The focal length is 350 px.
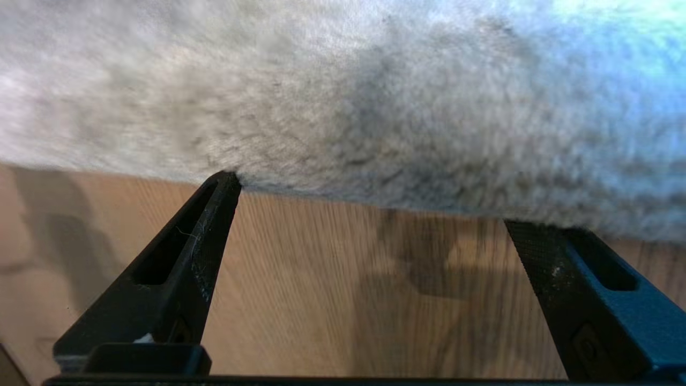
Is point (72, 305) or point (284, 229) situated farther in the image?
point (72, 305)

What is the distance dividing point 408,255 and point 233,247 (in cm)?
13.4

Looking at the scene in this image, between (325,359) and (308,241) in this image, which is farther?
(325,359)

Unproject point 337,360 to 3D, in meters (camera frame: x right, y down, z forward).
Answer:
(-0.005, 0.130, 0.274)

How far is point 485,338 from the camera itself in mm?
215

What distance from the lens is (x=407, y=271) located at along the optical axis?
21.6cm

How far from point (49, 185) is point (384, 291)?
32.9 centimetres

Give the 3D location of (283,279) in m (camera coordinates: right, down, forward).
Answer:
(-0.045, 0.062, 0.259)

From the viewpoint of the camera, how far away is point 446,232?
7.69 inches

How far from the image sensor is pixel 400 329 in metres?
0.237

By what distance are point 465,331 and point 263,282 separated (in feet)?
0.491

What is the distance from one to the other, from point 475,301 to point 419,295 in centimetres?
3.3

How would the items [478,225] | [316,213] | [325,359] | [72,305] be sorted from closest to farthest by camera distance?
[478,225], [316,213], [325,359], [72,305]

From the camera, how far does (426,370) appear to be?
242 mm

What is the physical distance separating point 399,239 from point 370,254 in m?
0.023

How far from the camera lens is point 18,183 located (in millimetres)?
345

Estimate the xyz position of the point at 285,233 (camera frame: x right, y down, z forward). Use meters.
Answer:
(-0.040, 0.025, 0.237)

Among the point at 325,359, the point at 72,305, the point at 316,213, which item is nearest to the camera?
the point at 316,213

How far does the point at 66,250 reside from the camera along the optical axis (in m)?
0.363

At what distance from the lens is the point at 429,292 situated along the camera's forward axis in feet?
0.709

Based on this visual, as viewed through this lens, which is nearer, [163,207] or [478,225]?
[478,225]

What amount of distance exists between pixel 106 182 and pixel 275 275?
0.169m

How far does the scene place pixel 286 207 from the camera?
22.5cm
